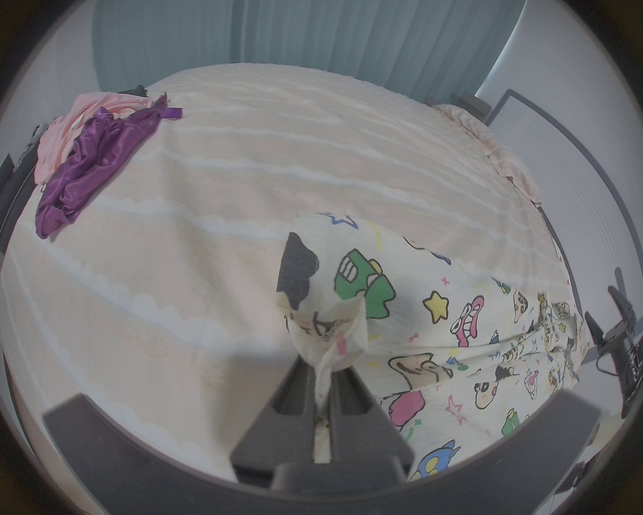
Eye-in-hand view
Based on this photo, what's the distance between the surface at (318, 203) and the surface at (394, 214), in meters? Tell me briefly. Answer: Close to 0.075 metres.
Based on this photo, what's the distance between the surface at (232, 126) and the surface at (181, 182), in meters? Tell me briefly. Answer: Close to 0.124 metres.
Based on this photo, what's the distance between the surface at (274, 383) and the surface at (223, 353), in meters? Tell me briefly. Answer: Close to 0.033 metres.
Check whether the distance from the camera to the surface at (223, 353) is below 0.2 metres. Answer: yes
